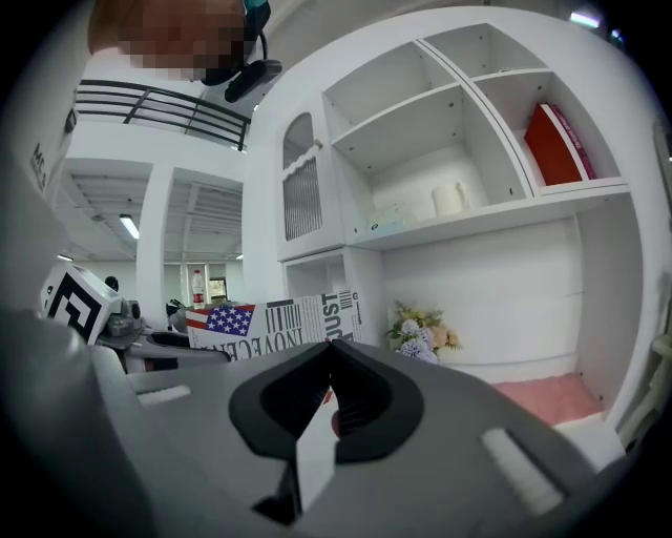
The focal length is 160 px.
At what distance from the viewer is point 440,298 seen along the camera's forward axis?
0.496 m

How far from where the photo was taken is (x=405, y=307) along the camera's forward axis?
566 mm

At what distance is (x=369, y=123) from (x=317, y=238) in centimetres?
38.4

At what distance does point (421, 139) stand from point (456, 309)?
60.0cm

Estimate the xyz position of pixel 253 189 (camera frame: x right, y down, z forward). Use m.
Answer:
(-0.832, -0.800, 1.439)

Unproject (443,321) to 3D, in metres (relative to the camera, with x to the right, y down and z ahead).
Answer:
(0.387, 0.191, 0.483)

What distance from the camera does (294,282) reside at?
23.87 inches

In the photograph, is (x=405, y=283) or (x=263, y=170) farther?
(x=263, y=170)

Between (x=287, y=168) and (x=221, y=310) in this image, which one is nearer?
(x=221, y=310)

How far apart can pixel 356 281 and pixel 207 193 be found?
259.4 centimetres

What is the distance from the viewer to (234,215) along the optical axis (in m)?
2.626

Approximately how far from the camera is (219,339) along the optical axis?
0.142 m

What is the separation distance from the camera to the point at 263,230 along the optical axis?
4.217 ft

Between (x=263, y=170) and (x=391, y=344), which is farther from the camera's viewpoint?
(x=263, y=170)

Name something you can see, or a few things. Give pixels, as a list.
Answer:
- red book (555, 145)

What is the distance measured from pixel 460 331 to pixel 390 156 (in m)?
0.686

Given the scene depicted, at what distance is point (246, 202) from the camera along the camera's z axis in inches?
60.98

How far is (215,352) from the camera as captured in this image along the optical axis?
131 mm
